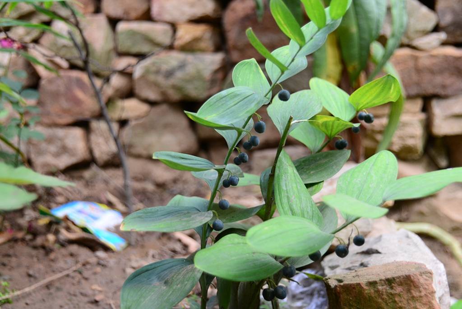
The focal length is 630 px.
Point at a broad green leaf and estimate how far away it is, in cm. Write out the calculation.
Position in the image: (165, 218)
Edge pixels: (122, 222), (212, 215)
Size in the image = sqrt((212 - 122)^2 + (222 - 215)^2) = 90 px
Real size: about 9.5 cm
Distance = focal length * real size / size in the image = 630 * 9.5 / 90 = 66.5 cm
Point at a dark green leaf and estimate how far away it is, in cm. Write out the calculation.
Position in the image: (235, 259)
Edge pixels: (196, 254), (282, 267)
Size in the image = sqrt((282 - 196)^2 + (267 - 254)^2) = 87 px
Real size: about 8.5 cm
Distance = focal length * real size / size in the image = 630 * 8.5 / 87 = 61.6 cm
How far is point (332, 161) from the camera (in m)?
0.725
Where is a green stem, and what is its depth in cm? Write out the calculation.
Position in the image: (274, 170)
Edge pixels: (265, 219), (290, 116)
Size in the image = sqrt((290 - 265)^2 + (219 - 116)^2) = 106 px
Real size: about 12.2 cm
Distance = focal length * real size / size in the image = 630 * 12.2 / 106 = 72.5 cm
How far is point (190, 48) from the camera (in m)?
1.773
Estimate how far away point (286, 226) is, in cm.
58.1
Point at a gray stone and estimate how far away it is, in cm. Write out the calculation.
Position in the image: (179, 76)
Edge pixels: (134, 81), (224, 72)
Size in the image = sqrt((224 - 134)^2 + (81 - 72)^2) = 90 px
Real size: about 25.3 cm
Distance = focal length * real size / size in the image = 630 * 25.3 / 90 = 177.1 cm
